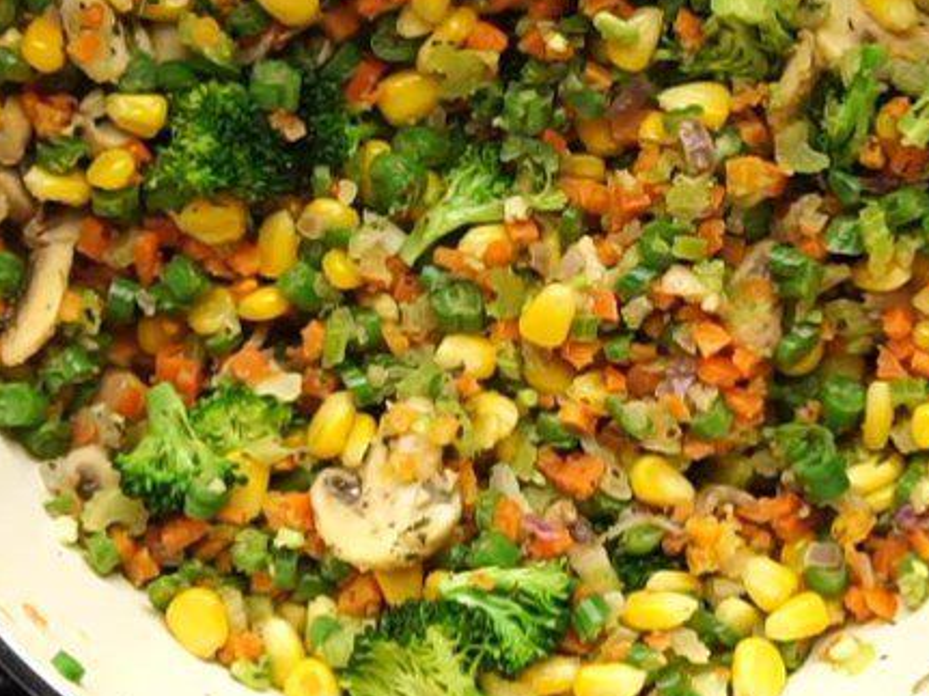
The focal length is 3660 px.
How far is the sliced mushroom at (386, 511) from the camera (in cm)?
77.7
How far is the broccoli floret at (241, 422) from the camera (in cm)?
78.6
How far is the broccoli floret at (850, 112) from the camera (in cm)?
78.2
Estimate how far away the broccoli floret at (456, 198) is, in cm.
79.7
